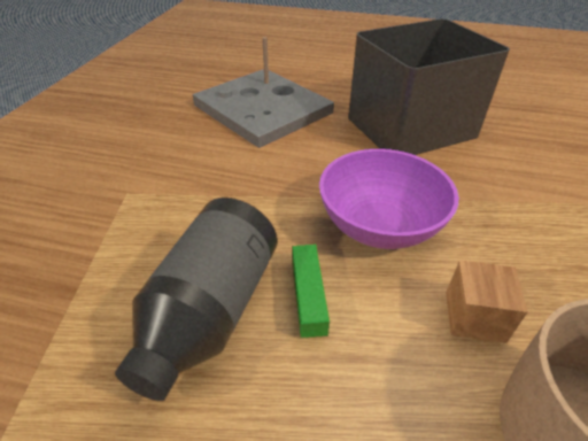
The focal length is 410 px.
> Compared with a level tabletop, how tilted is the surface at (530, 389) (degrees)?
89
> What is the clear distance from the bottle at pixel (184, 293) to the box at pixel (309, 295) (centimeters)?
1.2
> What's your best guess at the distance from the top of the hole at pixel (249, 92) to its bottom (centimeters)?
0.7
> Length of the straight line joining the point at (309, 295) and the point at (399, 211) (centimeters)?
12.8
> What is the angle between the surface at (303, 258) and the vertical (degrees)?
90
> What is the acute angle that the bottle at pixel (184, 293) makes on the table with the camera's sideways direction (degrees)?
71
